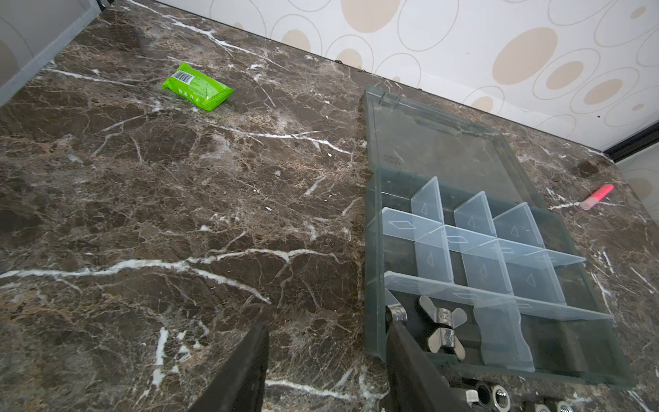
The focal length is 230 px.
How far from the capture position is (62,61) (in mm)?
288

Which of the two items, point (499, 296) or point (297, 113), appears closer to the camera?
point (499, 296)

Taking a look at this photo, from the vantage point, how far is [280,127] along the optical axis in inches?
13.27

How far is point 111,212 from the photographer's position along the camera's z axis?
0.748 feet

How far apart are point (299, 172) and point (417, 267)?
189 mm

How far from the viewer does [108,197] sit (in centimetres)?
23.3

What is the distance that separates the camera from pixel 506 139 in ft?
1.505

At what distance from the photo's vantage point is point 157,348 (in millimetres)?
192

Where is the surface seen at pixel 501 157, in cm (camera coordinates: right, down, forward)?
(34.1, -8.7, 45.0)

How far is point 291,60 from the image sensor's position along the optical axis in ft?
1.359

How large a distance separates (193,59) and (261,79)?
0.331 feet

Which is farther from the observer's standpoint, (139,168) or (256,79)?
(256,79)

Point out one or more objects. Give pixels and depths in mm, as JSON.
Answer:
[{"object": "grey organizer box", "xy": [370, 250], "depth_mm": 256}]

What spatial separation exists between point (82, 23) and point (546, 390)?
32.16 inches

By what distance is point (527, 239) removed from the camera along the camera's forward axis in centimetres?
30.7

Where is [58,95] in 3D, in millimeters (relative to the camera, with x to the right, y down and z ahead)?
(-311, -119, 267)

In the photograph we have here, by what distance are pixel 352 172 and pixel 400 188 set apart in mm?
69

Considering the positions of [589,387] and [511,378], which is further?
[589,387]
